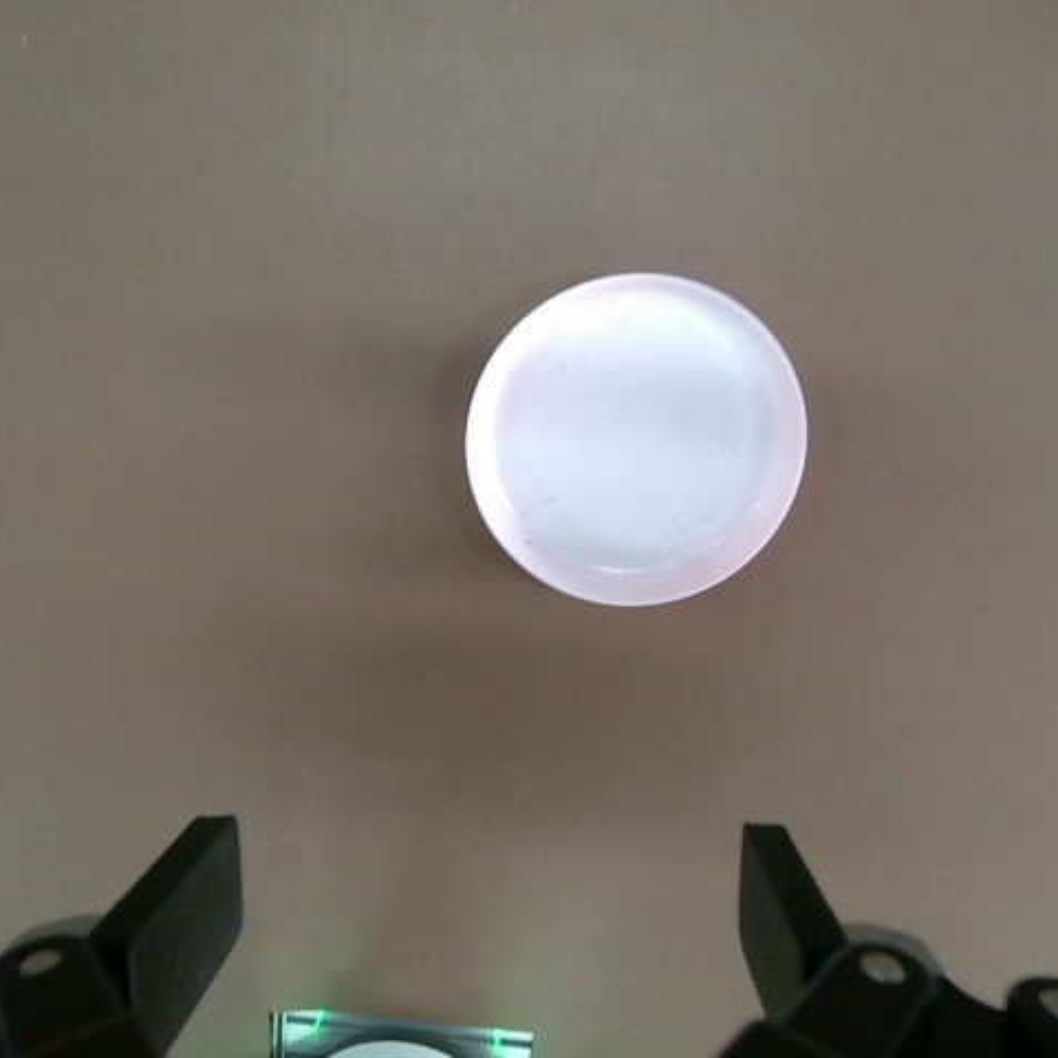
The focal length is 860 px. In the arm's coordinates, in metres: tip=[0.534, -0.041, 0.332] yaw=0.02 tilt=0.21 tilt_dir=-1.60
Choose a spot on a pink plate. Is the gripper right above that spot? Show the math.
Pink plate: pixel (638, 435)
Spot straight below the gripper: (533, 451)
Gap right in the picture: about 0.058 m
Gap up in the picture: about 0.008 m
Picture right, in the arm's axes = (cos(yaw), sin(yaw)) = (cos(0.02), sin(0.02)) = (1.000, 0.020)
Picture up, in the arm's axes = (-sin(yaw), cos(yaw)) = (-0.020, 1.000)
Move = gap right * picture right + gap up * picture up = 0.058 * (1.000, 0.020) + 0.008 * (-0.020, 1.000) = (0.058, 0.009) m
Target = tip + move = (0.534, -0.041) + (0.058, 0.009) = (0.592, -0.032) m
Length of the move = sqrt(0.058^2 + 0.009^2) = 0.059 m
Lined up (within 0.02 m)? 0.059 >= 0.02, so no
